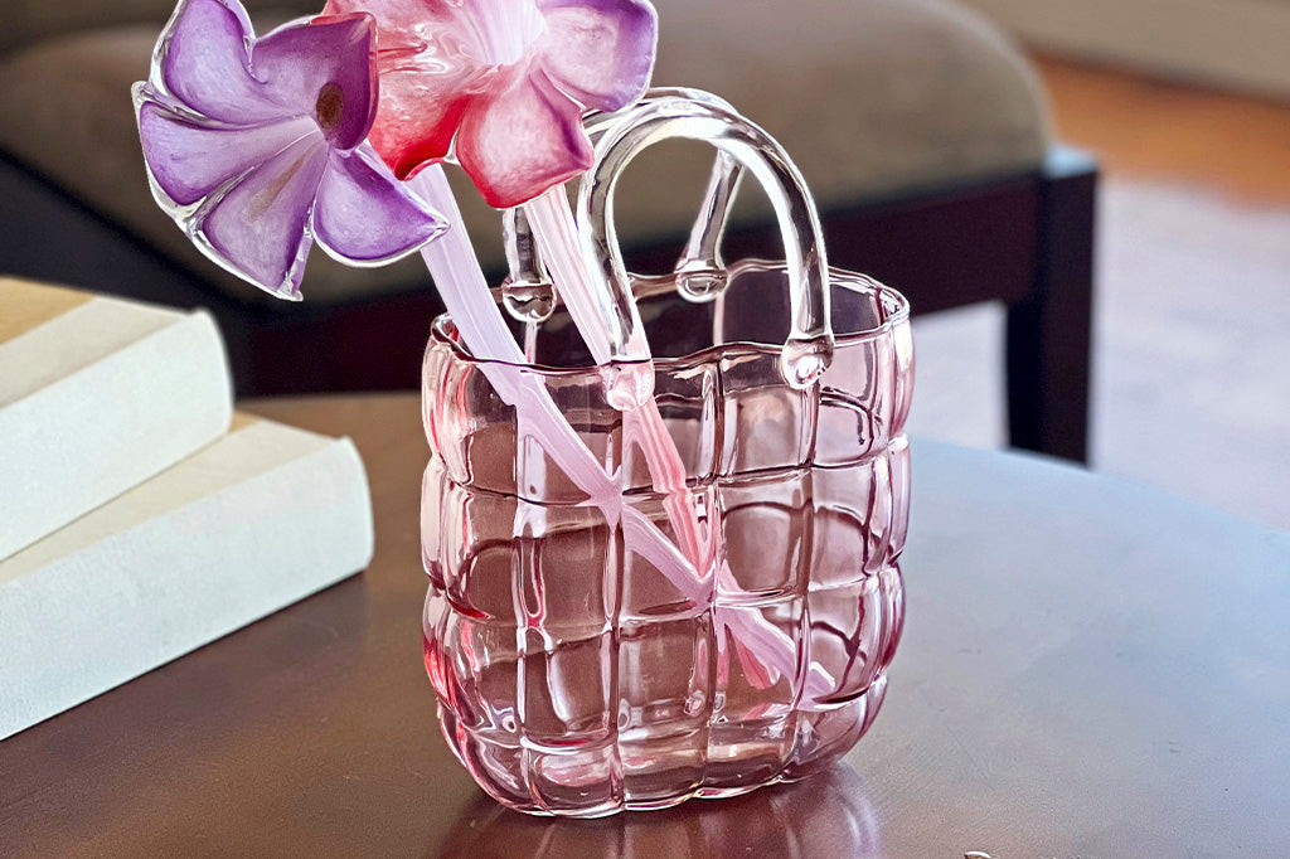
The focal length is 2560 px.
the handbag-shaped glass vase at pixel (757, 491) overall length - 0.183 metres.
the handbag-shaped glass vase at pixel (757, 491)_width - 0.127 metres.
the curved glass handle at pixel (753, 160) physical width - 0.062 metres.
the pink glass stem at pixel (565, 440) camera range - 0.651 metres.
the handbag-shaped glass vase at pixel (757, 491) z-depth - 0.680 metres.
